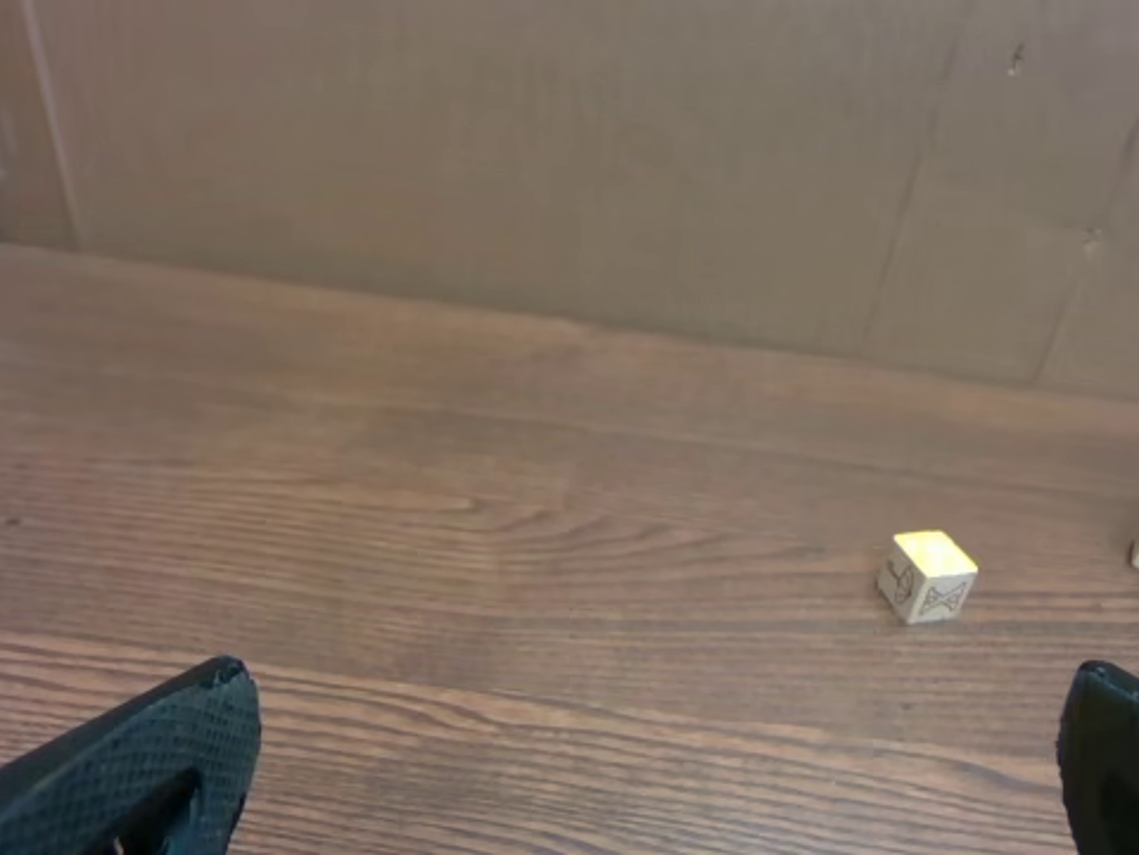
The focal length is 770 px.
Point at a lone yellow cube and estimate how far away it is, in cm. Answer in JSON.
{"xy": [928, 573], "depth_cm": 34.9}
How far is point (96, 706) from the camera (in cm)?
27.3
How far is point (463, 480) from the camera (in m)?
0.417
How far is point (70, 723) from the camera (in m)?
0.266
